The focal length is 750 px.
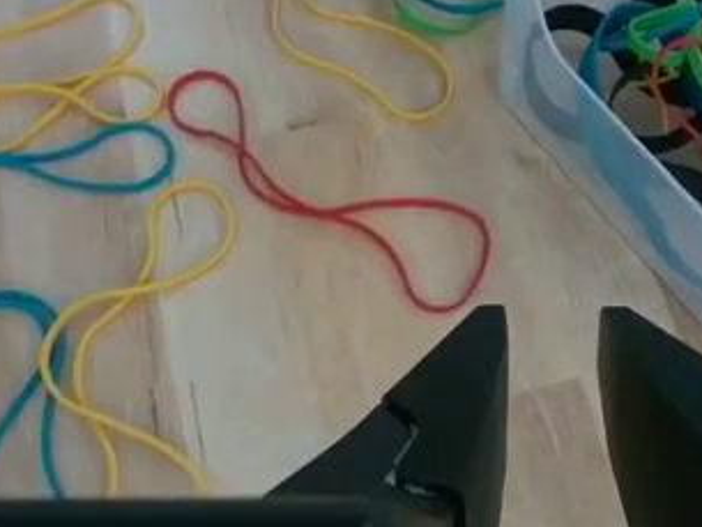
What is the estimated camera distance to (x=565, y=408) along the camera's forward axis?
0.26 metres

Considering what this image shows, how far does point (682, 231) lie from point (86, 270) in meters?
0.21

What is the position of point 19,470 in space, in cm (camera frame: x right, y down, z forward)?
(-9.8, 6.2, 25.5)

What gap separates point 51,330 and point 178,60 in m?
0.11

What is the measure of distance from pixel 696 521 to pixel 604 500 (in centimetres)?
19.5

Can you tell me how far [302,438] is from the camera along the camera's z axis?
0.26 m

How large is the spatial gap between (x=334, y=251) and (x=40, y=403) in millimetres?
104

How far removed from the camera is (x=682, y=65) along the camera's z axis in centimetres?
25.9

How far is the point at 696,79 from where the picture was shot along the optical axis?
0.832ft

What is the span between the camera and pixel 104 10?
0.32 metres

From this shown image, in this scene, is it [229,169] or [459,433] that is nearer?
[459,433]

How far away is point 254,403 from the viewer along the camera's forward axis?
0.26 meters

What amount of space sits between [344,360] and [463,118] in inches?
4.29

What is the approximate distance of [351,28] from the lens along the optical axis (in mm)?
315

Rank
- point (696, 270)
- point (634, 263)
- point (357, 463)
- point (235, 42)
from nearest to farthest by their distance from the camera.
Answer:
point (357, 463) → point (696, 270) → point (634, 263) → point (235, 42)

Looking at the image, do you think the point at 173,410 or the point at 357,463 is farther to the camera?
the point at 173,410

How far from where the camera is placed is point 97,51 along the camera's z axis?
0.31 m

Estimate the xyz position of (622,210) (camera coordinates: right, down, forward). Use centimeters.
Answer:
(10.5, -2.0, 27.8)

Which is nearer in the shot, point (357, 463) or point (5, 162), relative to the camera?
point (357, 463)

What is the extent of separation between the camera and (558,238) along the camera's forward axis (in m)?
0.28

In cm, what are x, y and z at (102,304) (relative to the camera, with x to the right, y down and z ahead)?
(-8.1, 1.3, 27.3)

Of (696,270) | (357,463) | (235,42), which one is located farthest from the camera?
(235,42)
